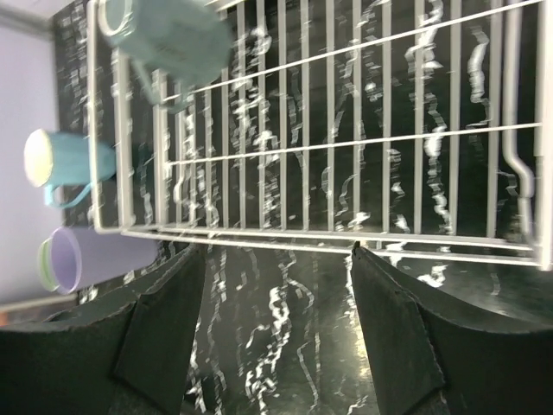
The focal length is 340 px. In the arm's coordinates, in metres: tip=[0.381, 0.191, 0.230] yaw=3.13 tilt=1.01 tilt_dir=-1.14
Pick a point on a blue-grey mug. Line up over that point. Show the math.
Blue-grey mug: pixel (179, 38)
Where the gripper would land: (403, 229)
Offset right in the picture ≈ -0.174 m
Offset up in the picture ≈ 0.185 m
Picture right, in the arm's axes = (cos(yaw), sin(yaw)) = (cos(3.13), sin(3.13)) = (-1.000, 0.012)
Picture up, in the arm's axes = (-sin(yaw), cos(yaw)) = (-0.012, -1.000)
Move = offset right × picture right + offset up × picture up = -0.174 × (-1.000, 0.012) + 0.185 × (-0.012, -1.000) = (0.172, -0.187) m
Goal = tip + move = (0.381, 0.191) + (0.172, -0.187) = (0.553, 0.004) m
Distance to move = √(0.172² + (-0.187)²) = 0.254 m
Lined up already (within 0.02 m)? 0.254 ≥ 0.02, so no
